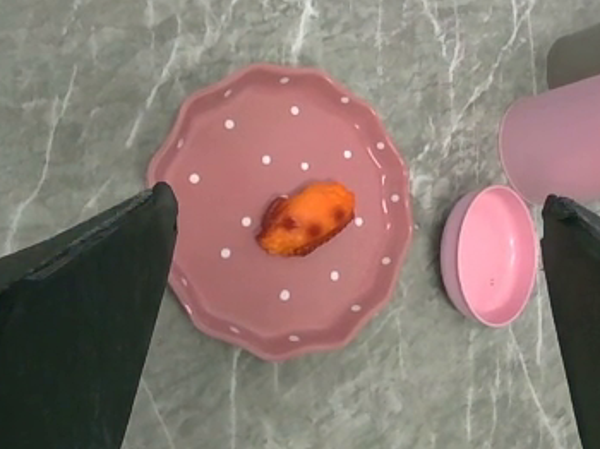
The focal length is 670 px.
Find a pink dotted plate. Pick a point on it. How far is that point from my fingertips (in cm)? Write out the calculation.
Where the fingertips would meet: at (356, 207), depth ≈ 14.9 cm
Pink dotted plate: at (270, 131), depth ≈ 46.6 cm
Ahead = object depth − fingertip depth = 46.6 − 14.9 = 31.7 cm
Right of the fingertips ≈ -7.3 cm
Down from the fingertips ≈ -1.5 cm
Straight-line distance = √(ahead² + right² + down²) = √(31.7² + (-7.3)² + (-1.5)²) = 32.6 cm
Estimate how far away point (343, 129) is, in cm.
50.0
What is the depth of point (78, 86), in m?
0.405
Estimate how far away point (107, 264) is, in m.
0.114
